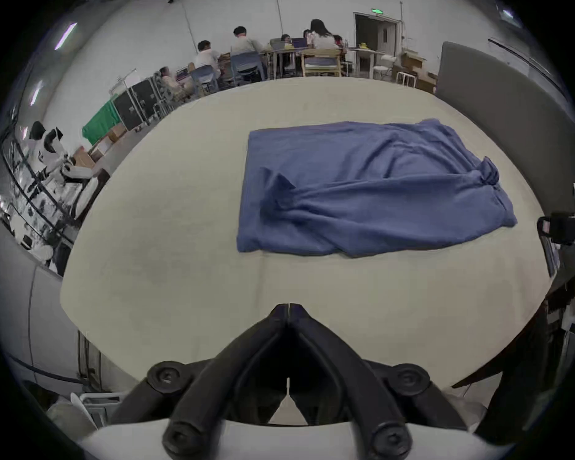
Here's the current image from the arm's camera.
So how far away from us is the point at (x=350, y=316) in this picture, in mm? 174 mm
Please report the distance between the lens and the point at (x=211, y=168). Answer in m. 0.361 m
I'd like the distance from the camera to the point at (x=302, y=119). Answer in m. 0.440 m
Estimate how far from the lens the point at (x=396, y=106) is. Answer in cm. 50.0 cm
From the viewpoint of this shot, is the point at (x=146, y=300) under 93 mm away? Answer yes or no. no
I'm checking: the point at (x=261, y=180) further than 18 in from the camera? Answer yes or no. no
